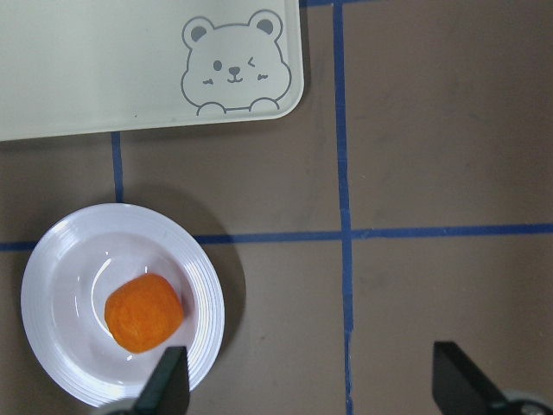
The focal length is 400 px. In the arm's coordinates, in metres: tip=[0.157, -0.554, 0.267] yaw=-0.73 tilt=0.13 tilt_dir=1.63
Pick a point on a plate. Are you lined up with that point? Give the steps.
Plate: pixel (100, 246)
Where the gripper would land: (314, 256)
Gap right in the image ≈ -0.229 m
Gap up in the image ≈ 0.015 m
Image right, in the arm's axes = (cos(yaw), sin(yaw)) = (cos(-0.73), sin(-0.73)) = (0.745, -0.667)
Image up, in the arm's axes = (-sin(yaw), cos(yaw)) = (0.667, 0.745)
Move = gap right × image right + gap up × image up = -0.229 × (0.745, -0.667) + 0.015 × (0.667, 0.745) = (-0.161, 0.164) m
Target = tip + move = (0.157, -0.554) + (-0.161, 0.164) = (-0.004, -0.390) m
Length of the move = √((-0.161)² + 0.164²) = 0.230 m
Lined up (within 0.02 m)? 0.230 ≥ 0.02, so no
